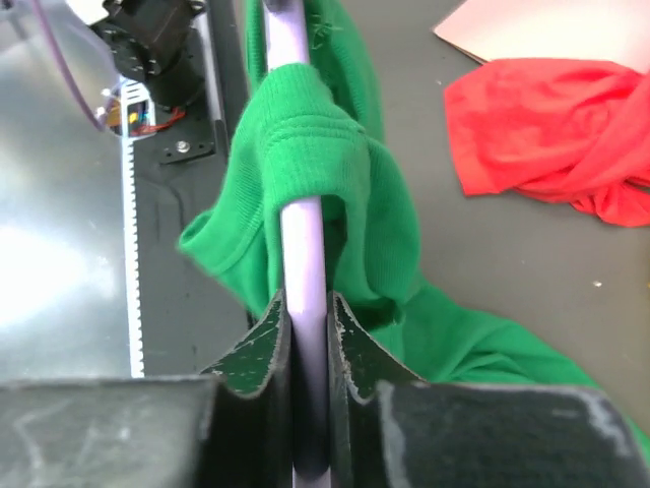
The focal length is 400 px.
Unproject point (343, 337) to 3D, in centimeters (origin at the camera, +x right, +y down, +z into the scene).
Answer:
(0.5, 2.2, 9.9)

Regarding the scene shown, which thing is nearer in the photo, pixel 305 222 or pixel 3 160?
pixel 305 222

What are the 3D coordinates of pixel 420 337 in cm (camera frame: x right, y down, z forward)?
(8.6, 8.0, 35.5)

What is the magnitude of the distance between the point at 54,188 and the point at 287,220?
50.0 cm

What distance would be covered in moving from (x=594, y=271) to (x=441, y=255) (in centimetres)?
14.5

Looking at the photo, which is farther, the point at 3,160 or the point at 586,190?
the point at 3,160

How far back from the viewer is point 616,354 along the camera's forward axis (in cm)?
35.7

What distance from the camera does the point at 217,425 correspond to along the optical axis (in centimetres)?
3.2

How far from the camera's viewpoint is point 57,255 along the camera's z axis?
0.457 m

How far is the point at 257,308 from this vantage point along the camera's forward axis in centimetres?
16.6

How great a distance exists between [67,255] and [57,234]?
0.033 metres

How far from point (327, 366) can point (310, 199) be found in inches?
1.92

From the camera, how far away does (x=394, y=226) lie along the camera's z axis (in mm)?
166

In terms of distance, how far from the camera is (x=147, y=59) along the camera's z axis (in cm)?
39.7

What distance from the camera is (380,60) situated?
0.487 m

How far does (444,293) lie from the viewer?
0.375 meters

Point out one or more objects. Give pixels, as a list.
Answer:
- hanger (302, 229)

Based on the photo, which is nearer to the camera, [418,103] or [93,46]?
[418,103]
